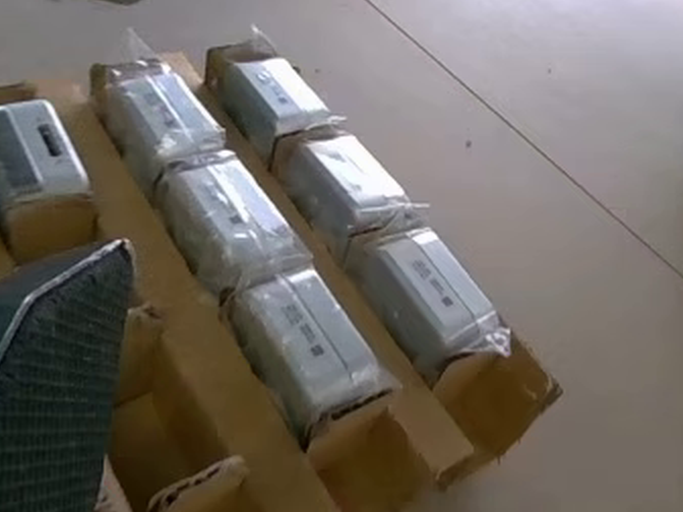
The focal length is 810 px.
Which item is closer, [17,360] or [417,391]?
[17,360]

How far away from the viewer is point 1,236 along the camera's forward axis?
23.7 cm

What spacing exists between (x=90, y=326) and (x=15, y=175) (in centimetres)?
16.4

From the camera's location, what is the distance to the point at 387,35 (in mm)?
413

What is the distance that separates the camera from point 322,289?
0.236 m

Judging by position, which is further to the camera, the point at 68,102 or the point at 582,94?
the point at 582,94

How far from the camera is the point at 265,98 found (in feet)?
0.928

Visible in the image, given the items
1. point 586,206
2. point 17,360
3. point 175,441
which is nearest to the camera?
point 17,360

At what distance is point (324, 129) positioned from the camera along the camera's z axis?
281mm

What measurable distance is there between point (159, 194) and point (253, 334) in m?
0.062

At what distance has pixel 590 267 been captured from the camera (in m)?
0.342

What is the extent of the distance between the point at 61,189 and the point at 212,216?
45mm

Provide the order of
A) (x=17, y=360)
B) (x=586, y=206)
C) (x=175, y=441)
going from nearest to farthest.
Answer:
1. (x=17, y=360)
2. (x=175, y=441)
3. (x=586, y=206)

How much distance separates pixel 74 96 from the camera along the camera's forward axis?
0.904 ft

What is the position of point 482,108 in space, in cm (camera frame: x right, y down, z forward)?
(7.0, -7.3, 39.3)

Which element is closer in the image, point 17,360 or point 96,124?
point 17,360

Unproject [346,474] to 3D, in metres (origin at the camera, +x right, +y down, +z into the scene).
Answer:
(0.001, 0.060, 0.226)

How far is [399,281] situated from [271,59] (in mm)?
104

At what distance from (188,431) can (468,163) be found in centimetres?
19.6

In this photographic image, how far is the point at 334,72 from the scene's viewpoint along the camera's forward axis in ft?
1.256

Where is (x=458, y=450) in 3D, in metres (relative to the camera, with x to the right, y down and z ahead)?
(0.033, 0.054, 0.228)

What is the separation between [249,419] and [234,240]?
5.4cm

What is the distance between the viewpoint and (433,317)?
0.785 ft
